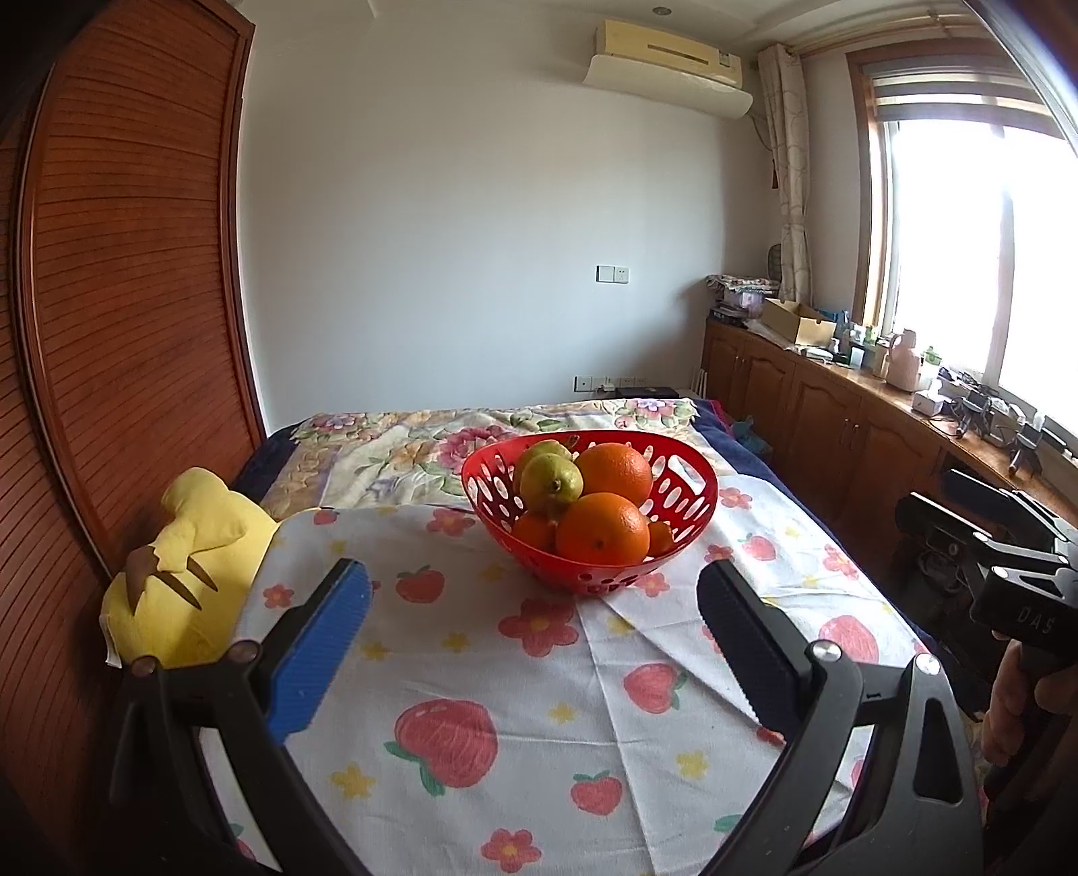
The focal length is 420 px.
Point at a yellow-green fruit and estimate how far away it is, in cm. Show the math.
Pixel: (552, 482)
Edge pixels: (522, 476), (579, 495)
Span in the image = √((579 - 522)² + (495 - 476)²) = 60 px
Actual span ≈ 5.5 cm
Distance = focal length × actual span / span in the image = 420 × 5.5 / 60 = 38.5 cm
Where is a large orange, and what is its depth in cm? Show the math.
Pixel: (600, 530)
Edge pixels: (557, 527), (648, 530)
Span in the image = √((648 - 557)² + (530 - 527)²) = 91 px
Actual span ≈ 7.4 cm
Distance = focal length × actual span / span in the image = 420 × 7.4 / 91 = 34.2 cm
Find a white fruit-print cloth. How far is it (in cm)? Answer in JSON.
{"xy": [496, 725], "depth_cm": 25.1}
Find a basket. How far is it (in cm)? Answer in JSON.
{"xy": [682, 500], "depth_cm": 41.3}
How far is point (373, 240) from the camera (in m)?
1.695
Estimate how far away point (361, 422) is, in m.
1.270
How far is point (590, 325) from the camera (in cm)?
207.4
